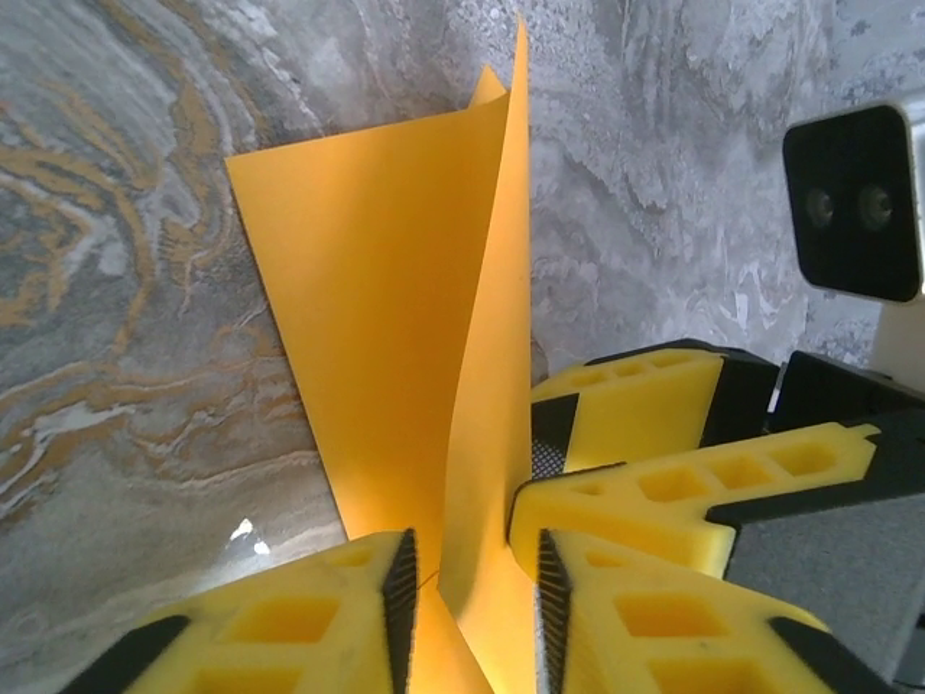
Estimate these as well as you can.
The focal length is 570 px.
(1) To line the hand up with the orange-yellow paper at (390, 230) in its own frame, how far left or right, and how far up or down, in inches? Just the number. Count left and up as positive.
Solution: (0.7, 1.7)
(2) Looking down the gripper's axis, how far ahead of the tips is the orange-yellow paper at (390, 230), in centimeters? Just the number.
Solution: 4.1
